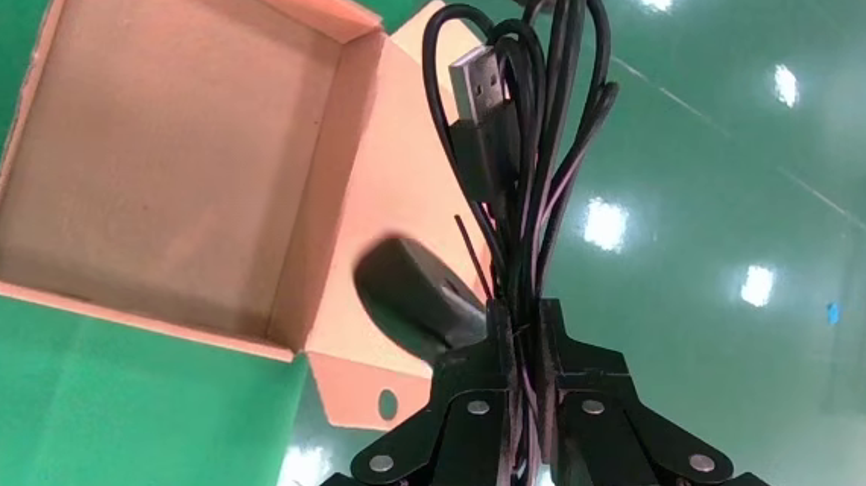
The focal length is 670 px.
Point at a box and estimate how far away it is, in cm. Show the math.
Position in the image: (224, 155)
Edge pixels: (24, 83), (466, 250)
Size in the image = sqrt((466 - 24)**2 + (250 - 83)**2) = 472 px
Physical size ~ 30.5 cm
Distance from the camera = focal length * physical size / size in the image = 670 * 30.5 / 472 = 43.3 cm
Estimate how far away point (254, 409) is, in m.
0.456
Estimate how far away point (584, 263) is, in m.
0.644
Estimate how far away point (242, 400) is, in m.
0.451
